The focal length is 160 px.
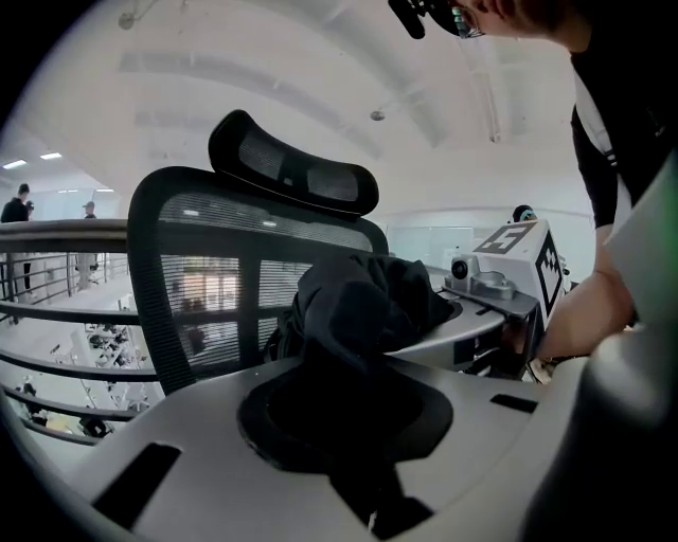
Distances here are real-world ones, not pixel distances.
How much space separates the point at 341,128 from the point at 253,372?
376.3 cm

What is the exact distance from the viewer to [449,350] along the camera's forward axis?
92 mm

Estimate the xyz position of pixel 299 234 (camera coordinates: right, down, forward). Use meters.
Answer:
(-0.078, -0.073, 0.302)

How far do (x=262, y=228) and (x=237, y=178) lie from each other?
0.296ft

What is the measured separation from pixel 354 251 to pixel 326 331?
0.323 meters

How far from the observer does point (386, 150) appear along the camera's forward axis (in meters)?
3.035

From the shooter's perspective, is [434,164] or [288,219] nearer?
[288,219]

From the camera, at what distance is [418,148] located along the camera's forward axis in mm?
2735

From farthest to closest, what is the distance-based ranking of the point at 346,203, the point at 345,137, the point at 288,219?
the point at 345,137 > the point at 346,203 > the point at 288,219

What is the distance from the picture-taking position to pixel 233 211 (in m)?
0.220

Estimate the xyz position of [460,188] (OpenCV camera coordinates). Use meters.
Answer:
(2.209, -1.524, 2.324)

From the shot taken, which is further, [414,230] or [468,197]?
[414,230]

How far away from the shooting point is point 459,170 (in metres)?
2.262

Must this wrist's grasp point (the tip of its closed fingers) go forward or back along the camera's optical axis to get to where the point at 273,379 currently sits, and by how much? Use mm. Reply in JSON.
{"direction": "back", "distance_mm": 44}

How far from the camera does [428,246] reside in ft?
13.757

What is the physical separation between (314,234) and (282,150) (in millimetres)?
190

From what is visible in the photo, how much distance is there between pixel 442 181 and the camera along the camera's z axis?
2.539 meters

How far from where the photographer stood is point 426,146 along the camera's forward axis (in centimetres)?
260.0

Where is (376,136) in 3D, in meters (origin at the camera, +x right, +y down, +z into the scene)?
(0.756, -2.771, 2.632)

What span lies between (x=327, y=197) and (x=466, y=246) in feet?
15.027

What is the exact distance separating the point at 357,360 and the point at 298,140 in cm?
400.9

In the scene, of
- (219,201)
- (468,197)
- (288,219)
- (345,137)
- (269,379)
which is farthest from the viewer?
(345,137)

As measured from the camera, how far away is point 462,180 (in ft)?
7.420

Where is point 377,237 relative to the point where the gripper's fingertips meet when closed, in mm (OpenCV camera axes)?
(99, -150, 323)

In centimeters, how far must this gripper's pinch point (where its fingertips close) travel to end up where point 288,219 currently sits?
25.4

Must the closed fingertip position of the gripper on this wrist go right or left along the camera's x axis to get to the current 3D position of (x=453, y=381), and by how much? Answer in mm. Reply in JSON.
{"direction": "right", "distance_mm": 46}

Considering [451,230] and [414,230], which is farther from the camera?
[414,230]
